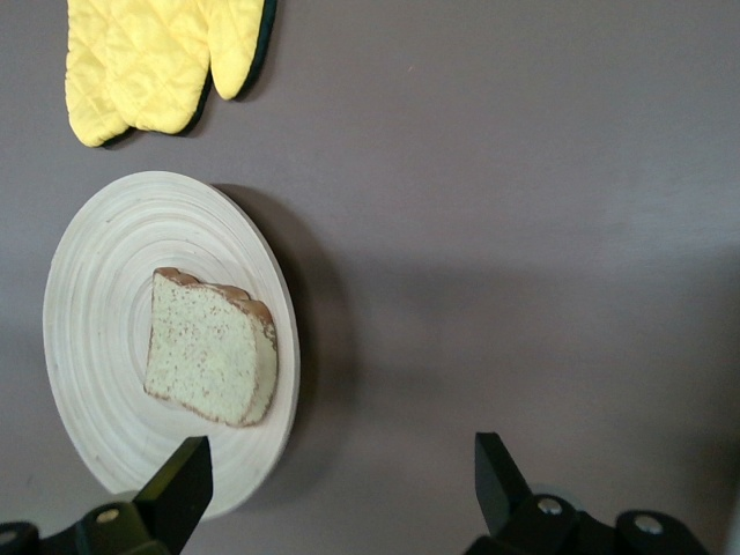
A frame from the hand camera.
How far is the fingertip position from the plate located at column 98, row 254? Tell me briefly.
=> My estimate: 0.373 m.
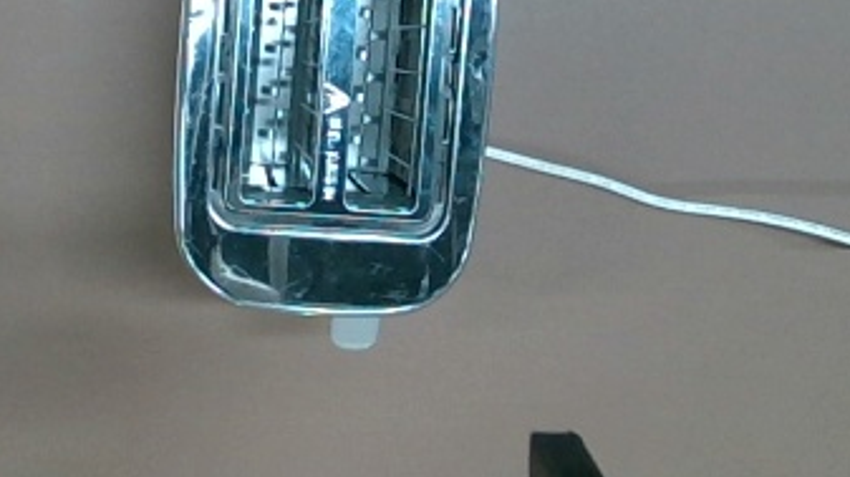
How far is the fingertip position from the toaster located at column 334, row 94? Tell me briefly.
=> My estimate: 0.323 m.
